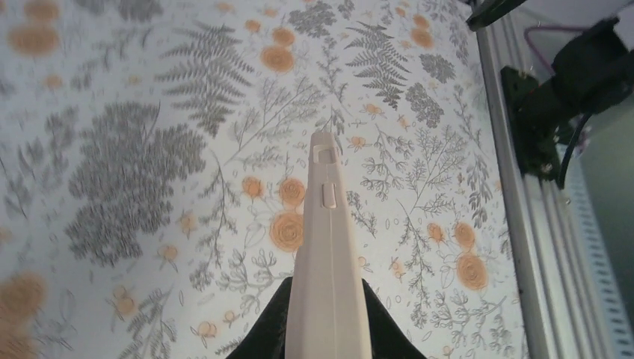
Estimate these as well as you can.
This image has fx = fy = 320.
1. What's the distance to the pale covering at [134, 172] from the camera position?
It's roughly 11.2 in from the lens.
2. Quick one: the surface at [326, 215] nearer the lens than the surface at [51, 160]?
yes
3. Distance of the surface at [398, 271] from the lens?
Roughly 12.6 in from the viewpoint.
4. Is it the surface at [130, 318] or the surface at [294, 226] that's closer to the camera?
The surface at [130, 318] is closer.
